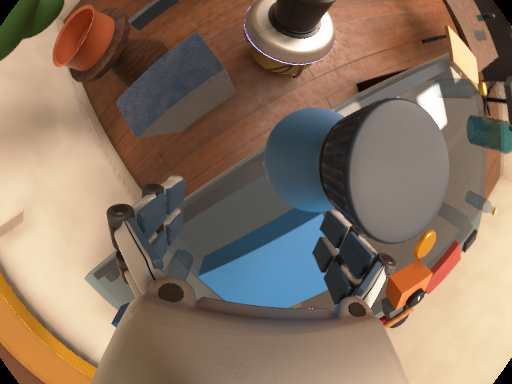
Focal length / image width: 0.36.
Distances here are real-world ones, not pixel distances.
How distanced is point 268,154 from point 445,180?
0.285ft

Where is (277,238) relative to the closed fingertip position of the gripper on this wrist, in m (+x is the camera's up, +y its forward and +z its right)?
(-0.047, 0.123, 0.033)

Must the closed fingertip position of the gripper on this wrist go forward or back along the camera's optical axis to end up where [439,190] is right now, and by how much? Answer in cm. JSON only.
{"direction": "back", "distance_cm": 12.0}

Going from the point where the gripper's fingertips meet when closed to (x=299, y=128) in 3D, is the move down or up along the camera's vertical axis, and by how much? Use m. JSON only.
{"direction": "up", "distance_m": 0.052}

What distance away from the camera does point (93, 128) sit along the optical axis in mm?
813

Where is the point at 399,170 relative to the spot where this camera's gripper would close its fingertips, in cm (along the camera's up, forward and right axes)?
(2.7, -11.9, 2.9)

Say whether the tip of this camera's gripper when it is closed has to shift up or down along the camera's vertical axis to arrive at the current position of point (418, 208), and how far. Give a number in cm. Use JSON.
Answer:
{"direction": "up", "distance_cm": 2.0}

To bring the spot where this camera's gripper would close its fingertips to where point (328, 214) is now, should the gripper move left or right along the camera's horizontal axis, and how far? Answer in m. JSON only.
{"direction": "right", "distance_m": 0.058}

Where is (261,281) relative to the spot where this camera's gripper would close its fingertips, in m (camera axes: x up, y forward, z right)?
(-0.136, 0.154, 0.010)

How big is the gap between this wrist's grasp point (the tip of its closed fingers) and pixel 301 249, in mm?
165

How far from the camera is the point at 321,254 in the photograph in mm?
142

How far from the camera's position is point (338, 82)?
0.866m

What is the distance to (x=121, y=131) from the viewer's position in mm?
922

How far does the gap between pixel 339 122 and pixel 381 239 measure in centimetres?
2.9

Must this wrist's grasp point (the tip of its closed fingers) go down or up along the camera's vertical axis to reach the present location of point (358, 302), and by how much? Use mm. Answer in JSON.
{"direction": "down", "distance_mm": 18}

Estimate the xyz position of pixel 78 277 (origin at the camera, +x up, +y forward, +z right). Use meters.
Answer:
(-0.338, 0.424, -0.702)

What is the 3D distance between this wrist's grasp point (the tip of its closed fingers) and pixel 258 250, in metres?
0.145

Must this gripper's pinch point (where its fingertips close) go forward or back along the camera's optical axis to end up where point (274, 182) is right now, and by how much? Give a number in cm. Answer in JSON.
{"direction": "back", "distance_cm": 4.3}

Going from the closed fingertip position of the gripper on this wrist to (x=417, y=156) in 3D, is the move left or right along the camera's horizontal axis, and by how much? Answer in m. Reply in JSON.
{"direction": "right", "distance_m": 0.034}

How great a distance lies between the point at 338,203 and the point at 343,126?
0.017 m
